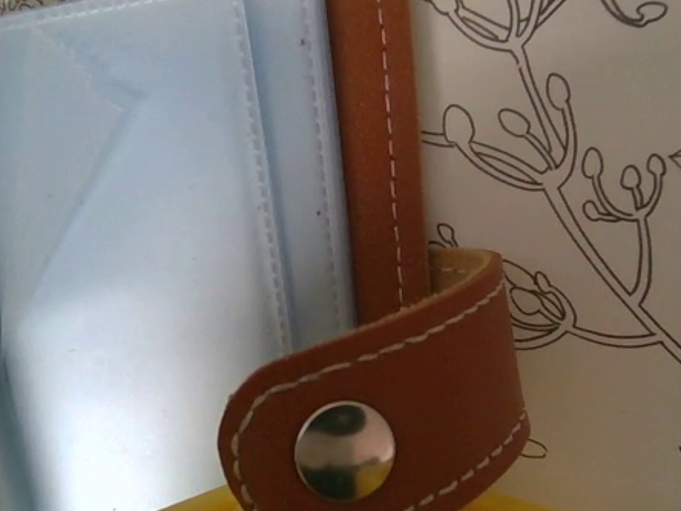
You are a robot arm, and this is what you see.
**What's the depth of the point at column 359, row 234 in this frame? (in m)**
0.084

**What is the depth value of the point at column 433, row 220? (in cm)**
8.7

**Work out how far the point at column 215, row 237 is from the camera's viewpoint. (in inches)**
3.3

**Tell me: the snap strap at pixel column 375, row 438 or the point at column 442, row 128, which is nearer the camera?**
snap strap at pixel column 375, row 438

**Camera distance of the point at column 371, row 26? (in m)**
0.080

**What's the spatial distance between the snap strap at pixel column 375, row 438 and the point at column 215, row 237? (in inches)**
1.5

